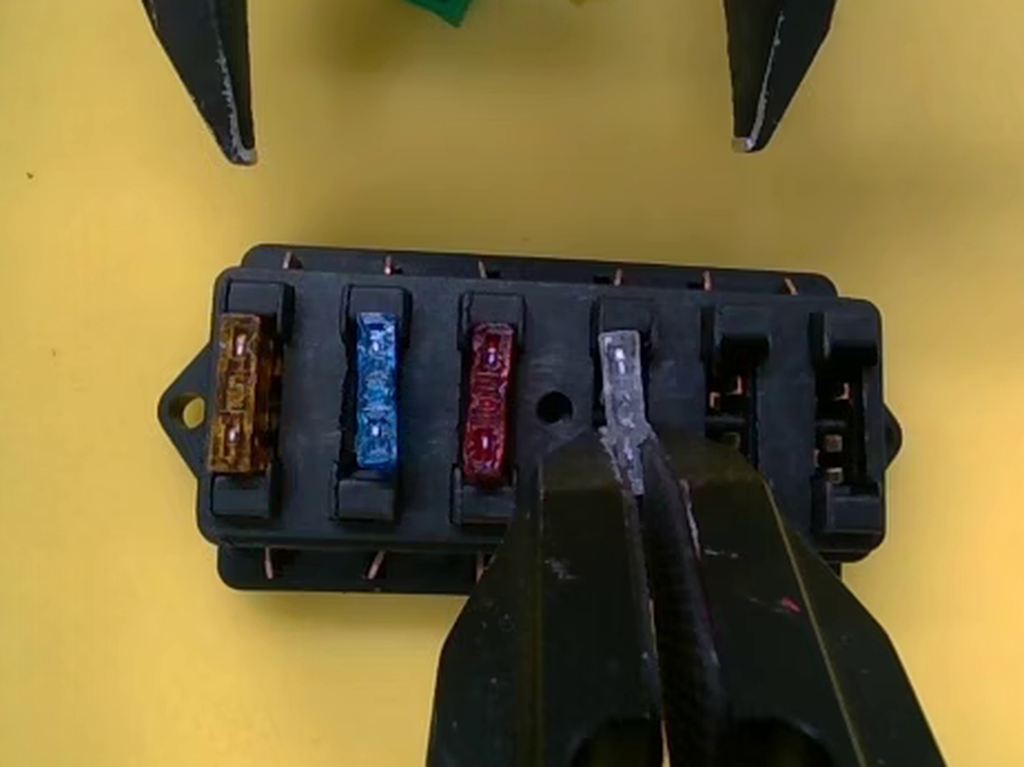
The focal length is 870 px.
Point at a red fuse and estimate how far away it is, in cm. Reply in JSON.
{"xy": [495, 340], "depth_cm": 10.6}
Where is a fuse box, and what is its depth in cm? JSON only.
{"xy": [366, 411], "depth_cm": 10.4}
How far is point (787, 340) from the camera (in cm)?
11.3
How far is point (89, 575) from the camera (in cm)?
12.5
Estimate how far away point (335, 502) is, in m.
0.103
